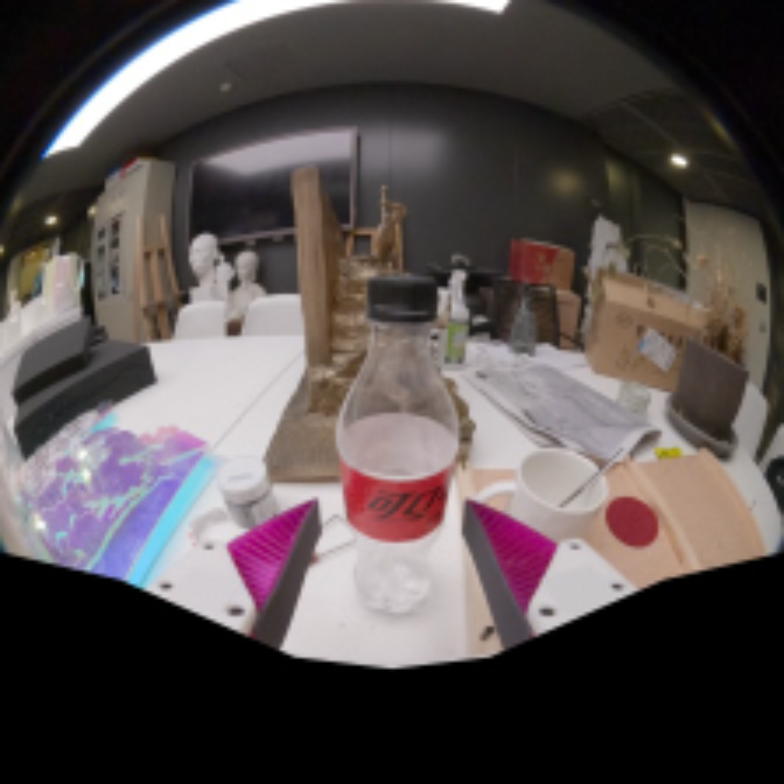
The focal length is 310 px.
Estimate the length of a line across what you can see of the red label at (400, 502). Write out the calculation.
Real size: about 4.6 cm
Opposite edges: (346, 501), (441, 504)
Apparent size = sqrt((441 - 346)^2 + (504 - 501)^2) = 95 px
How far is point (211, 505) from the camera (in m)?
0.294
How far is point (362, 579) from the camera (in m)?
0.186
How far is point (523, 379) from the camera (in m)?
0.632
